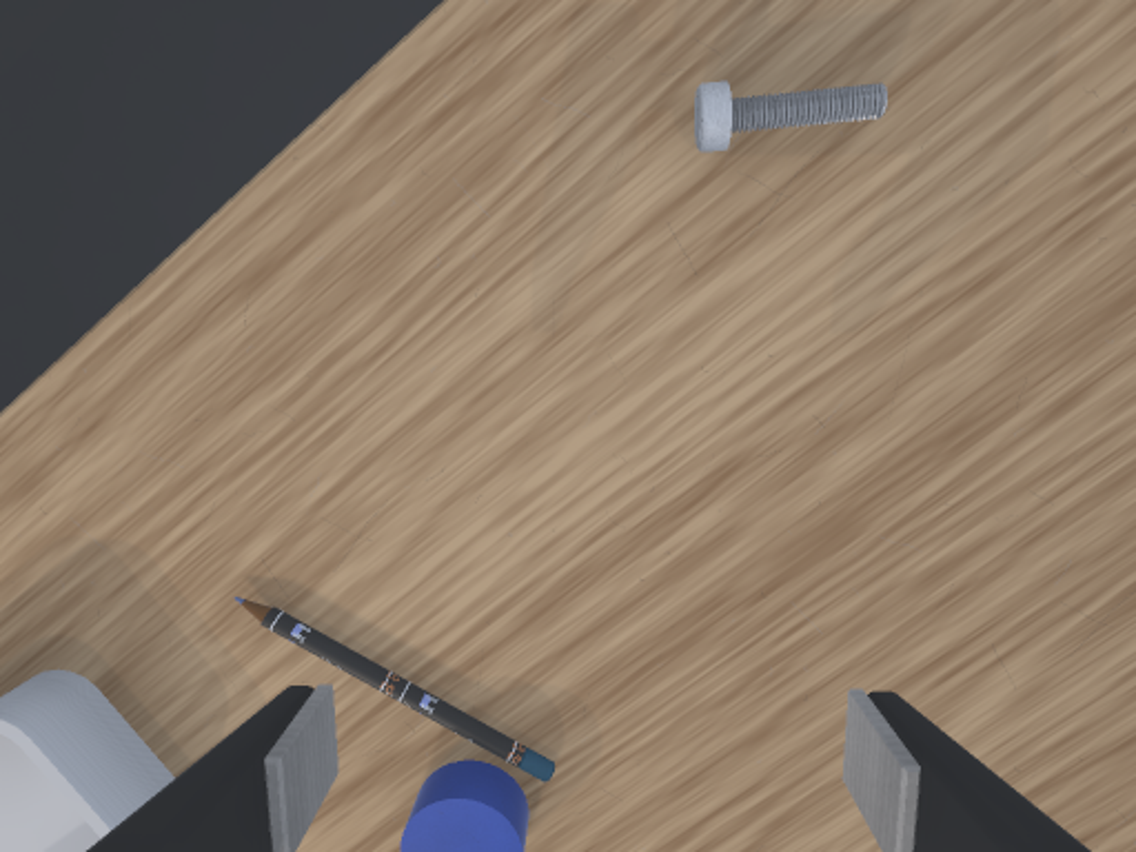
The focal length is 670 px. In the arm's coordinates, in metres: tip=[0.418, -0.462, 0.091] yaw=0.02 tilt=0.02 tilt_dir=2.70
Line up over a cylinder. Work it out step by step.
Cylinder: at (467, 810)
Where the gripper would land: (593, 511)
Error right in the image ≈ -0.043 m
Error up in the image ≈ -0.101 m
Image right, in the arm's axes = (cos(yaw), sin(yaw)) = (cos(0.02), sin(0.02)) = (1.000, 0.020)
Image up, in the arm's axes = (-sin(yaw), cos(yaw)) = (-0.020, 1.000)
Move = error right × image right + error up × image up = -0.043 × (1.000, 0.020) + (-0.101) × (-0.020, 1.000) = (-0.041, -0.102) m
Target = tip + move = (0.418, -0.462) + (-0.041, -0.102) = (0.377, -0.564) m
Length of the move = √((-0.041)² + (-0.102)²) = 0.110 m
Lined up before the move (within 0.02 m)? 0.110 ≥ 0.02, so no
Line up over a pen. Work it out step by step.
Pen: at (400, 691)
Where the gripper would land: (593, 511)
Error right in the image ≈ -0.069 m
Error up in the image ≈ -0.065 m
Image right, in the arm's axes = (cos(yaw), sin(yaw)) = (cos(0.02), sin(0.02)) = (1.000, 0.020)
Image up, in the arm's axes = (-sin(yaw), cos(yaw)) = (-0.020, 1.000)
Move = error right × image right + error up × image up = -0.069 × (1.000, 0.020) + (-0.065) × (-0.020, 1.000) = (-0.068, -0.066) m
Target = tip + move = (0.418, -0.462) + (-0.068, -0.066) = (0.350, -0.528) m
Length of the move = √((-0.068)² + (-0.066)²) = 0.095 m
Lined up before the move (within 0.02 m)? 0.095 ≥ 0.02, so no
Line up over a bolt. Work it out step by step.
Bolt: at (782, 109)
Where the gripper would land: (593, 511)
Error right in the image ≈ 0.055 m
Error up in the image ≈ 0.126 m
Image right, in the arm's axes = (cos(yaw), sin(yaw)) = (cos(0.02), sin(0.02)) = (1.000, 0.020)
Image up, in the arm's axes = (-sin(yaw), cos(yaw)) = (-0.020, 1.000)
Move = error right × image right + error up × image up = 0.055 × (1.000, 0.020) + 0.126 × (-0.020, 1.000) = (0.052, 0.127) m
Target = tip + move = (0.418, -0.462) + (0.052, 0.127) = (0.470, -0.335) m
Length of the move = √(0.052² + 0.127²) = 0.137 m
Lined up before the move (within 0.02 m)? 0.137 ≥ 0.02, so no
